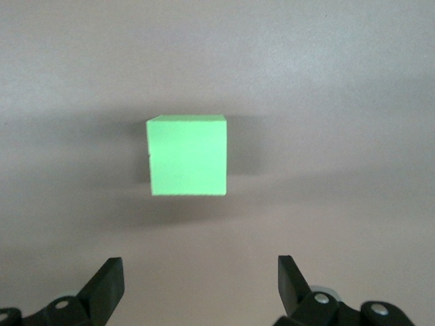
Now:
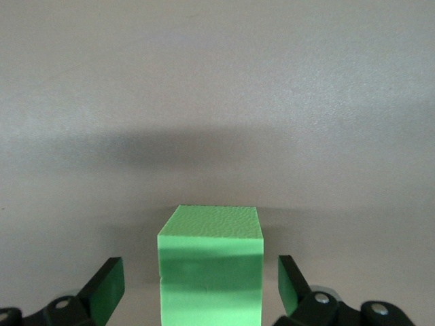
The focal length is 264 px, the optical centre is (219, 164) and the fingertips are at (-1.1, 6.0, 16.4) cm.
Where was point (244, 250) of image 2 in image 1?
[213, 129]
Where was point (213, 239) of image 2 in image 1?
[188, 122]
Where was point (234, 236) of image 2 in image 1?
[205, 119]
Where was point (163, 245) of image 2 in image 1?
[151, 127]
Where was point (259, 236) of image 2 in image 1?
[223, 119]
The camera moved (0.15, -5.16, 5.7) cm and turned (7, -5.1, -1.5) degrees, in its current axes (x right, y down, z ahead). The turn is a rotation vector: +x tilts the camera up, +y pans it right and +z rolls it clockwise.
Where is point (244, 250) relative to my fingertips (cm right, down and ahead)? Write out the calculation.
Same point in image 1: (213, 129)
Lens distortion: small
Corrected for the turn = (213, 129) rotated by (-7, 5.1, 1.5) degrees = (237, 162)
Shift in y = 162 − 250 = -88 px
Pixels from centre = 162 − 164 = -2 px
Depth = (focal length × move down − pixels from centre × move ahead) / shift = (264 × (-5.16) − (-2) × 5.7) / (-88) = (-1362.24 − (-11.4)) / (-88) = -1350.84 / (-88) = 15.4 cm
Right of the camera = (x − centre x) × depth / focal length = (244 − 219) × 15.4 / 264 = 1.5 cm
Down from the camera = (y − centre y) × depth / focal length = (250 − 164) × 15.4 / 264 = 5.0 cm
From the fingertips = (right, down, depth) − fingertips = (1.5, 5.0, 15.4) − (-1.1, 6.0, 16.4) = (2.6, -1.0, -1.0) cm
Is that point where the fingertips would close? maybe
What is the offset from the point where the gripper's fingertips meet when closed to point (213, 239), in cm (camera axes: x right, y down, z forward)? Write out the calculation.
Same point in image 1: (188, 122)
Lens distortion: small
Corrected for the turn = (188, 122) rotated by (-7, 5.1, 1.5) degrees = (213, 154)
Shift in y = 154 − 239 = -85 px
Pixels from centre = 154 − 164 = -10 px
Depth = (focal length × move down − pixels from centre × move ahead) / shift = (264 × (-5.16) − (-10) × 5.7) / (-85) = (-1362.24 − (-57)) / (-85) = -1305.24 / (-85) = 15.4 cm
Right of the camera = (x − centre x) × depth / focal length = (213 − 219) × 15.4 / 264 = -0.4 cm
Down from the camera = (y − centre y) × depth / focal length = (239 − 164) × 15.4 / 264 = 4.4 cm
From the fingertips = (right, down, depth) − fingertips = (-0.4, 4.4, 15.4) − (-1.1, 6.0, 16.4) = (0.7, -1.6, -1.0) cm
Is that point where the fingertips would close? maybe
